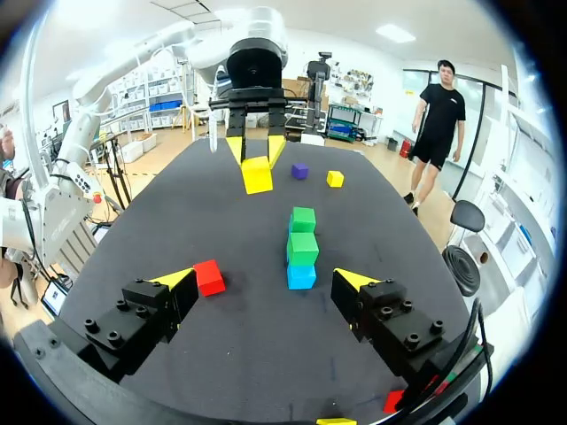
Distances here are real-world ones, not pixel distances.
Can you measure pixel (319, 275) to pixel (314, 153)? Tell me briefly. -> Estimated: 47.3 cm.
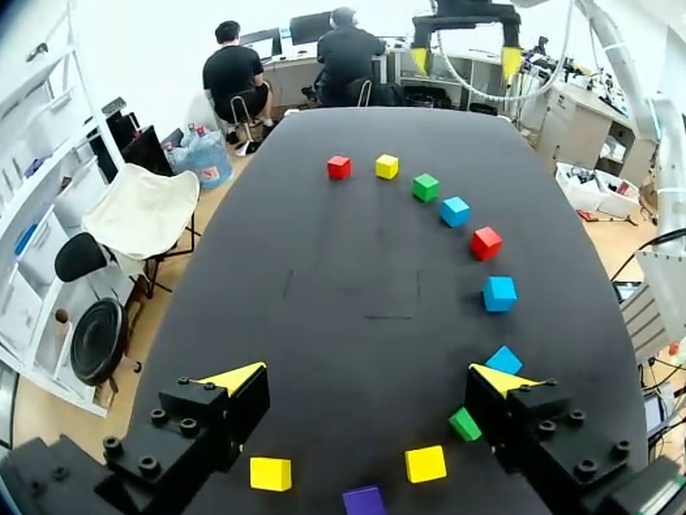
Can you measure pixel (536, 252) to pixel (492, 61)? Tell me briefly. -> Estimated: 244.9 cm.
